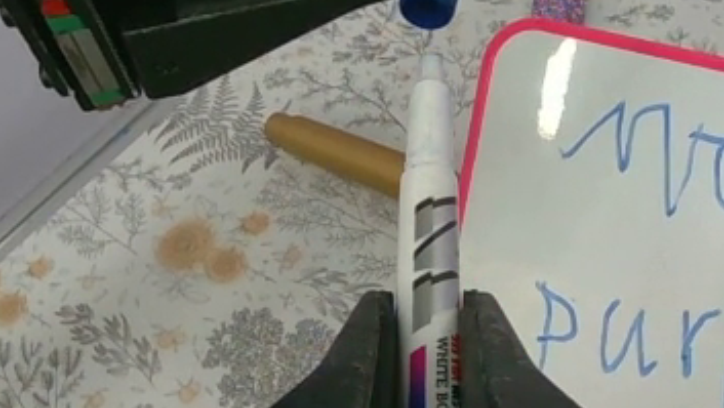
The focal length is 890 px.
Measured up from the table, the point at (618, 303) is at 15.2 centimetres.
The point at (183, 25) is 40.1 centimetres above the table.
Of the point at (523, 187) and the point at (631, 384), the point at (523, 187) is higher.
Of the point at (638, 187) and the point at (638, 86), the point at (638, 187) is lower.
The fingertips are 39.3 centimetres off the table.
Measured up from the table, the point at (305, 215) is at 0.0 centimetres.
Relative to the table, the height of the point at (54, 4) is 41.5 centimetres.
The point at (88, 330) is 0.0 centimetres above the table.
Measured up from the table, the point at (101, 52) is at 40.1 centimetres.
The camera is 52.4 centimetres above the table.
